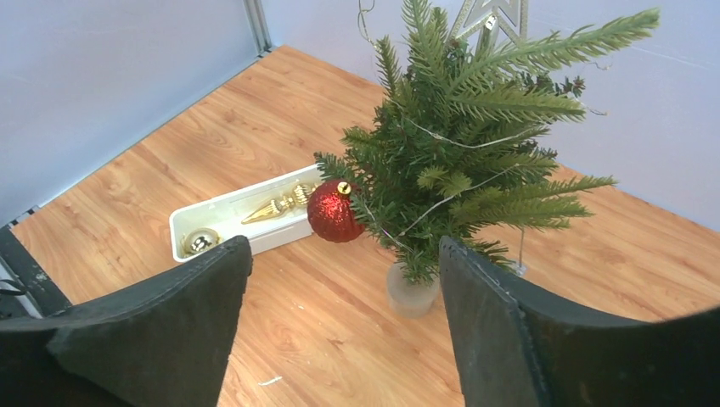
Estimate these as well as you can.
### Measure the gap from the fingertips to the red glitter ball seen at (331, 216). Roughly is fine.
161 mm

